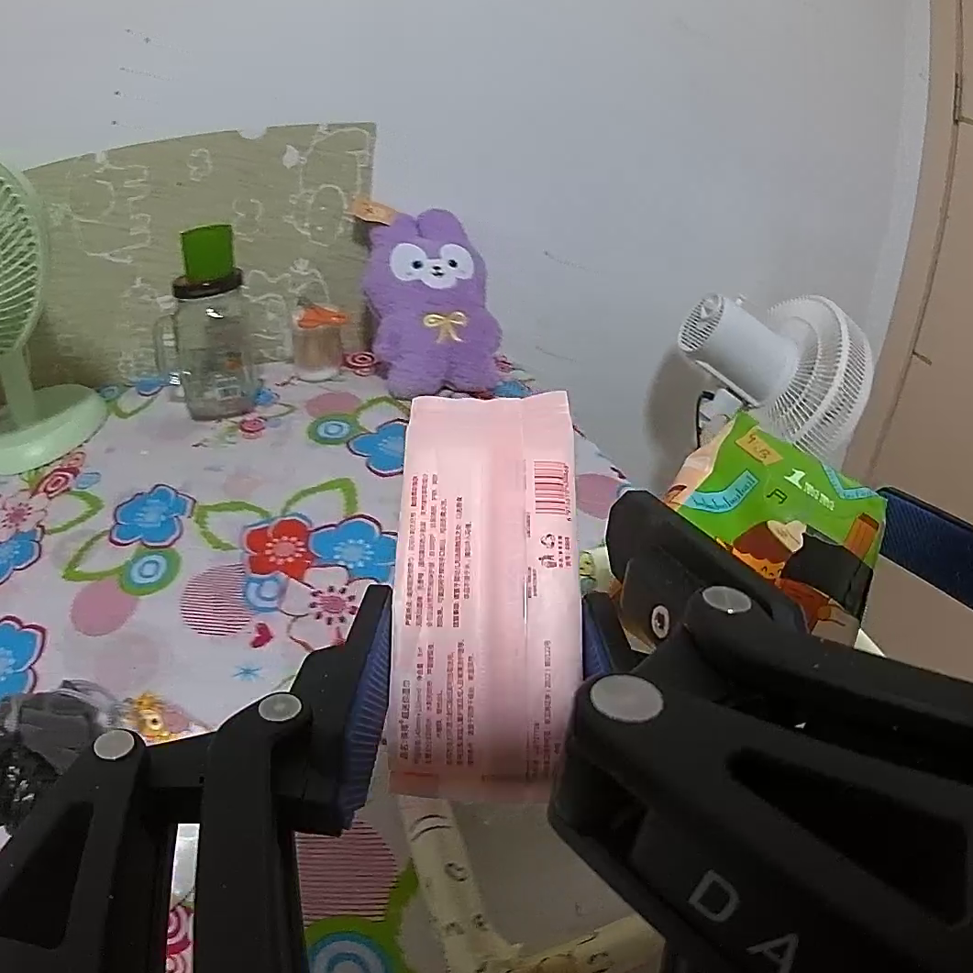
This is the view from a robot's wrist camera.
true width of the pink tissue pack:
37 mm
closer: the pink tissue pack or the purple plush bunny:
The pink tissue pack
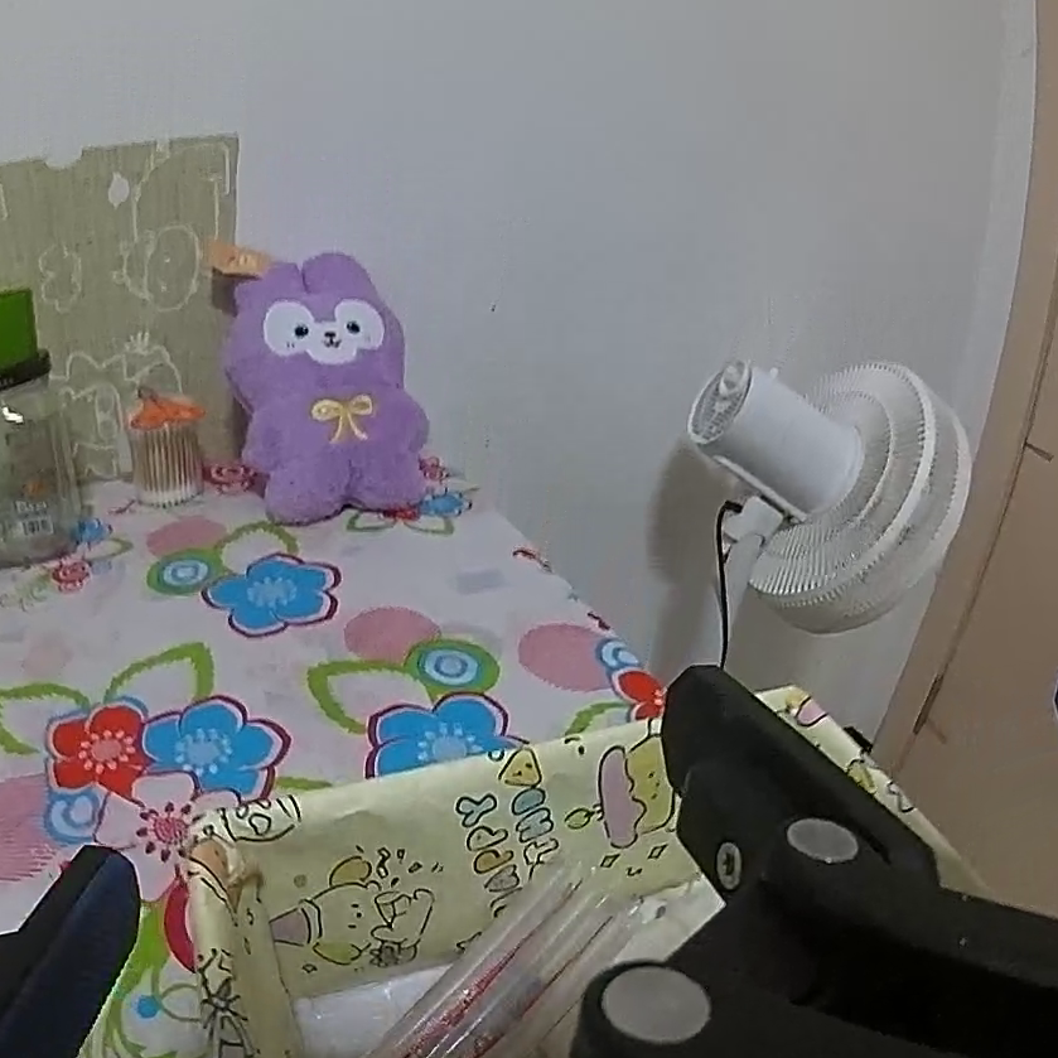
true width of the purple plush:
118 mm
closer: the purple plush or the white fan:
The purple plush
